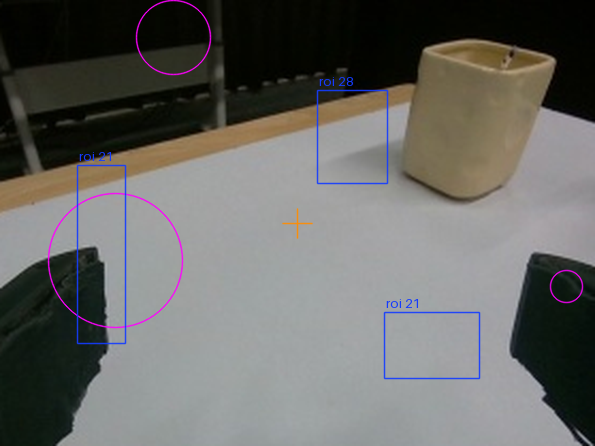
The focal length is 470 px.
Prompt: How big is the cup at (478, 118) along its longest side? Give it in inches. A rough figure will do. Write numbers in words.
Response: six inches

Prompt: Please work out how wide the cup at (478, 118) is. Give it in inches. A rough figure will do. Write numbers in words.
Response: four inches

